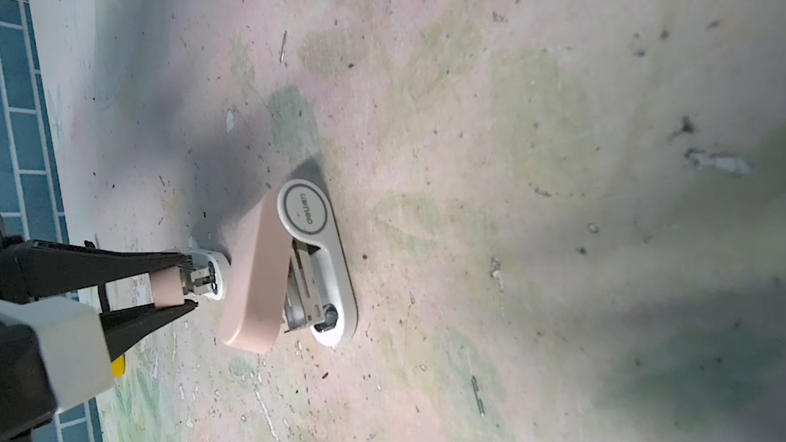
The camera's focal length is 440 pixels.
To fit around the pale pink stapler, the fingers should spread 4.6 cm.
